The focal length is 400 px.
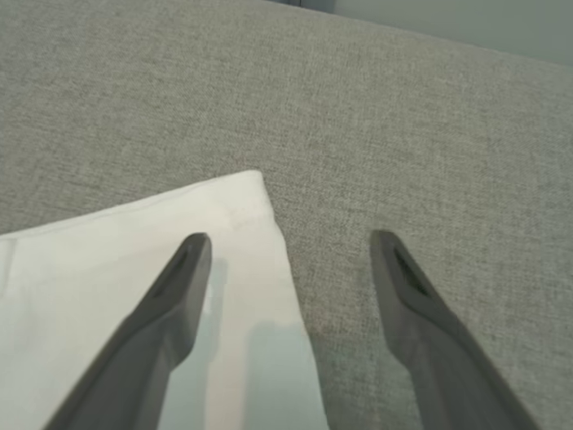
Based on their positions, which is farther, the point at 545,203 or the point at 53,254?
the point at 545,203

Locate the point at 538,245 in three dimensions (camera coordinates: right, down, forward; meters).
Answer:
(0.093, 0.011, 0.150)

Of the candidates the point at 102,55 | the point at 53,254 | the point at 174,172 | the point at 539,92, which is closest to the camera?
the point at 53,254

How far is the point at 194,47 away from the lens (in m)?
0.176

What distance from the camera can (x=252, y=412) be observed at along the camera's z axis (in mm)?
117

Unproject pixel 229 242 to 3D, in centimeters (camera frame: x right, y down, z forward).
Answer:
(-1.9, 0.9, 13.7)

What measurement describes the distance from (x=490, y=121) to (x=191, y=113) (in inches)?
5.01

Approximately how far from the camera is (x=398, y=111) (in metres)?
0.172

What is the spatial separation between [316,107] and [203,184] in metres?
0.059

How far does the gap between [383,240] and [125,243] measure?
84 millimetres

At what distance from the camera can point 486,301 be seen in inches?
5.46

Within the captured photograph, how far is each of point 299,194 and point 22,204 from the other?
9.6 cm

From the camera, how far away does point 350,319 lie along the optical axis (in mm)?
131

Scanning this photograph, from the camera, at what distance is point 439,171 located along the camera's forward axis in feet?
0.524

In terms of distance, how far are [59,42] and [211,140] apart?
0.277 ft

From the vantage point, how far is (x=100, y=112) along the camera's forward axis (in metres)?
0.154

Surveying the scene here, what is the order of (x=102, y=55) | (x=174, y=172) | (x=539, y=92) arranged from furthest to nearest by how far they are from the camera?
(x=539, y=92), (x=102, y=55), (x=174, y=172)

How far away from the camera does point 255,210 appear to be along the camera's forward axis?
0.143 metres

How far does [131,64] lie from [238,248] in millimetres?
95

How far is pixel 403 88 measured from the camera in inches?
7.04

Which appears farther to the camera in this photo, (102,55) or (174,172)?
(102,55)

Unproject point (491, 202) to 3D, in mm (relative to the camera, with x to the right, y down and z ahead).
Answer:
(78, -5, 155)

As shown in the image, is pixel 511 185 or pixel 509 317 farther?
pixel 511 185
